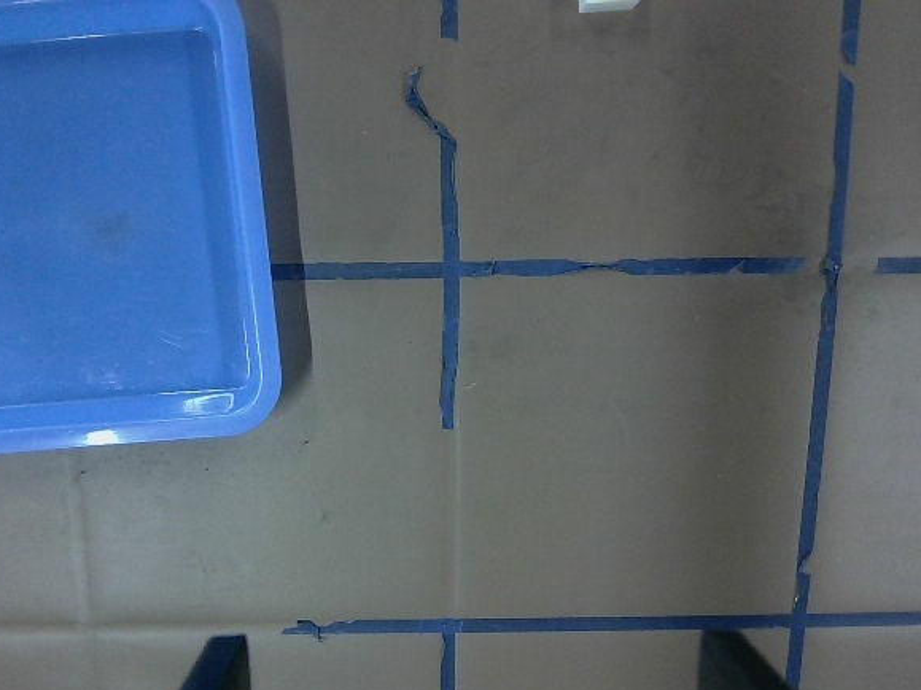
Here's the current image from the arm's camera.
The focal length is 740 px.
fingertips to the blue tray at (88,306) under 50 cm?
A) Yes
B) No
A
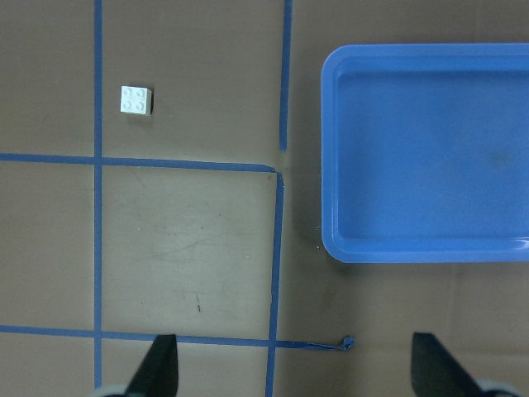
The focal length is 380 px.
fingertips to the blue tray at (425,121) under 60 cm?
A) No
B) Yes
B
